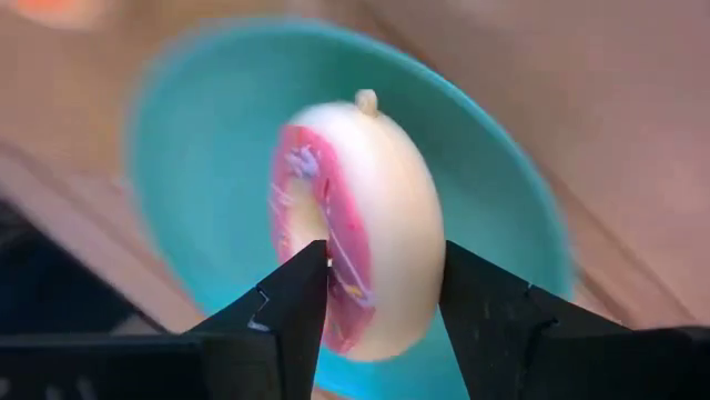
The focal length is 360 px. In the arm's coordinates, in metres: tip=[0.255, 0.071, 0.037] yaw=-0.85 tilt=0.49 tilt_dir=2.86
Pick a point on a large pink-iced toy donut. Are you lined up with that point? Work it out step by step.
Large pink-iced toy donut: at (357, 227)
Spot straight below the gripper: (388, 260)
Gap right in the picture ≈ -0.006 m
Gap up in the picture ≈ 0.021 m
Picture right, in the arm's axes = (cos(yaw), sin(yaw)) = (cos(-0.85), sin(-0.85)) = (0.660, -0.751)
Picture up, in the arm's axes = (-sin(yaw), cos(yaw)) = (0.751, 0.660)
Move = gap right × picture right + gap up × picture up = -0.006 × (0.660, -0.751) + 0.021 × (0.751, 0.660) = (0.012, 0.018) m
Goal = tip + move = (0.255, 0.071) + (0.012, 0.018) = (0.267, 0.089) m
Distance to move = √(0.012² + 0.018²) = 0.022 m
Lined up (within 0.02 m)? 0.022 ≥ 0.02, so no
